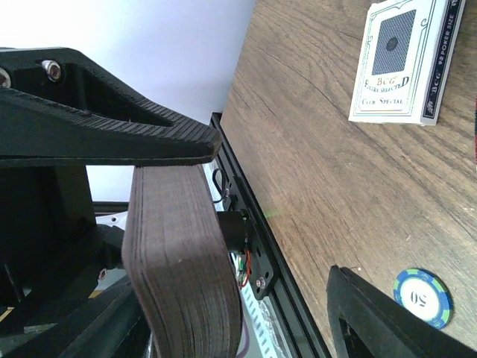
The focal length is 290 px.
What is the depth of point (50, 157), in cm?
7.4
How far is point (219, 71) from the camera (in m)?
0.59
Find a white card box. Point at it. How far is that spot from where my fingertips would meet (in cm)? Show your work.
Where the fingertips would meet: pixel (241, 284), depth ≈ 9.5 cm
White card box: pixel (410, 35), depth ≈ 19.7 cm
Ahead = object depth - fingertip depth = 19.7 - 9.5 = 10.2 cm
Right of the fingertips ≈ 11.7 cm
Down from the fingertips ≈ -13.2 cm
Distance = sqrt(ahead^2 + right^2 + down^2) = sqrt(10.2^2 + 11.7^2 + (-13.2)^2) = 20.4 cm
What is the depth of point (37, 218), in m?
0.12
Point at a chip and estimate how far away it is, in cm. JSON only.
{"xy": [419, 291], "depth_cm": 20.0}
